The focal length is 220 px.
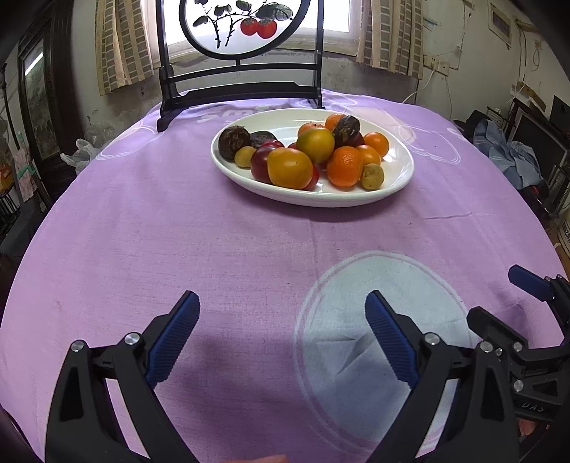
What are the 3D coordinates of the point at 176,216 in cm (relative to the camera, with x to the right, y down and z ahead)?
(-10.8, -1.8, 20.5)

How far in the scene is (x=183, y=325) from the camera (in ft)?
0.297

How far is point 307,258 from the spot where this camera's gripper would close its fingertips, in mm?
51

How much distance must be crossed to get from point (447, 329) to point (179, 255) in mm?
235

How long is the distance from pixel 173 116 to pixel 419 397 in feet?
1.910

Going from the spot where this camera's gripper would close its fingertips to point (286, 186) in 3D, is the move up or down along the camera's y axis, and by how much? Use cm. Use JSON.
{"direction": "up", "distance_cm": 7.4}

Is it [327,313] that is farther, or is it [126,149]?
[126,149]

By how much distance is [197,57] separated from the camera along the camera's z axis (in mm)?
752

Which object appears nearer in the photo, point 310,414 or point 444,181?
point 310,414

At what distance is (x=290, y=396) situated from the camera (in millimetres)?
106

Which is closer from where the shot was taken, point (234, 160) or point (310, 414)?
point (310, 414)

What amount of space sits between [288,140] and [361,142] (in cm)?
10.9

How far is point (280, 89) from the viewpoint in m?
0.406

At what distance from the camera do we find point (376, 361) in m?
0.119

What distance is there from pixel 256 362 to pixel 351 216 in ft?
0.508

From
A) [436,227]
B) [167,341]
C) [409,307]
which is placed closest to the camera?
[167,341]

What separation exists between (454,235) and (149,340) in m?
0.280

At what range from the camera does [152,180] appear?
0.247 meters

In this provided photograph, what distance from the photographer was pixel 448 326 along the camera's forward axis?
129 millimetres

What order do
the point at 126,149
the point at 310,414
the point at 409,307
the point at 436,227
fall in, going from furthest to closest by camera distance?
the point at 126,149, the point at 436,227, the point at 409,307, the point at 310,414

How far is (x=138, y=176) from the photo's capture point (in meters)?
0.253

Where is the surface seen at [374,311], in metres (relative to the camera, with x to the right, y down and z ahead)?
(0.047, 0.039, 0.100)

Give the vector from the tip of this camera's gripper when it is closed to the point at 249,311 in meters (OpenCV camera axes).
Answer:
(-0.022, 0.019, 0.015)

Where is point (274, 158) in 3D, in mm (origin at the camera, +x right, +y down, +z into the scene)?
(-7, -63, 175)

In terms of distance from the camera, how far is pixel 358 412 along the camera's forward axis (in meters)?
0.096

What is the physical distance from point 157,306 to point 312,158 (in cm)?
19.3

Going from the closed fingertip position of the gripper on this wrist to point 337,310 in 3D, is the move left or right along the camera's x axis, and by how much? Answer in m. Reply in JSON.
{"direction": "right", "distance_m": 0.039}
